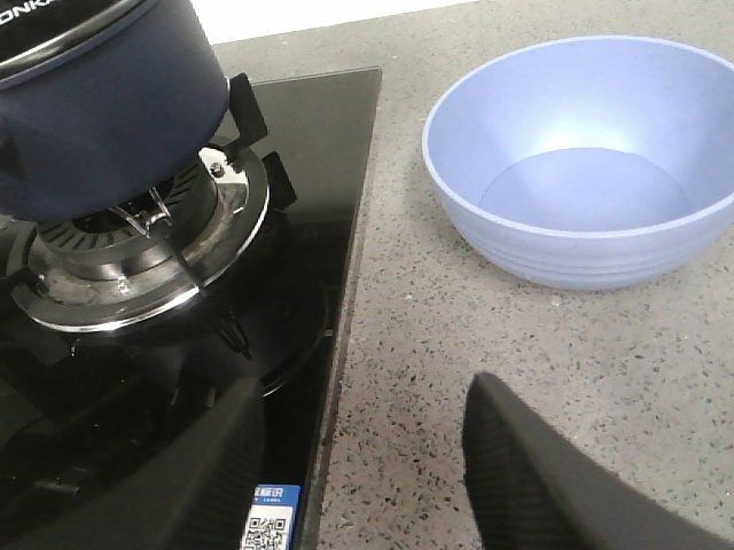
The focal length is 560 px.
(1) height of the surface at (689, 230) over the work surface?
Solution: It's 2.7 inches up.
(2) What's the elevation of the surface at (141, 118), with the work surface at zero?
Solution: Its height is 4.1 inches.
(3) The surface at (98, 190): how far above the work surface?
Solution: It's 3.3 inches up.
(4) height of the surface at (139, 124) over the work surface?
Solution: Its height is 4.1 inches.
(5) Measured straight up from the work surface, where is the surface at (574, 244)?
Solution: It's 2.7 inches up.
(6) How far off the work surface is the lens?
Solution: The camera is at 9.3 inches.
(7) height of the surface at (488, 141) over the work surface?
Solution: Its height is 1.3 inches.
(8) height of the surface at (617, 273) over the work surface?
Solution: It's 1.8 inches up.
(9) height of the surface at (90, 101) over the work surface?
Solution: It's 4.9 inches up.
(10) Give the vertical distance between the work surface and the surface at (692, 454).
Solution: It's 0.0 inches up.
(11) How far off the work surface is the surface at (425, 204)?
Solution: Its height is 0.0 inches.
